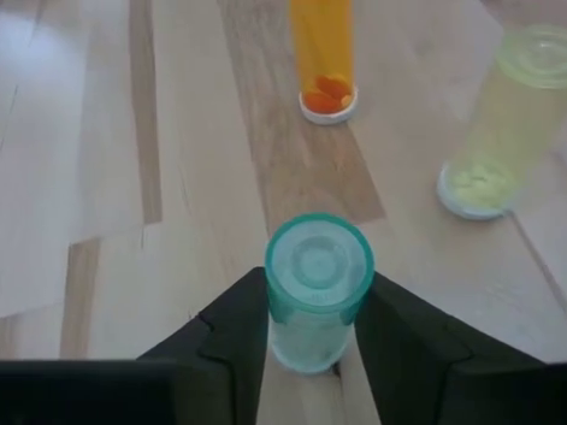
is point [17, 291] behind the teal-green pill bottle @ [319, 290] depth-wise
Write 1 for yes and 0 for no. 1
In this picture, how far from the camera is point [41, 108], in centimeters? 22.0 cm, roughly.
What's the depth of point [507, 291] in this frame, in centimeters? It's 13.2 cm away.
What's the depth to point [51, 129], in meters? I'd estimate 0.209 m.
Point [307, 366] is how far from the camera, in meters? The camera is 0.122 m from point [307, 366].
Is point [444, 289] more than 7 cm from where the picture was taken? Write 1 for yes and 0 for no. 1
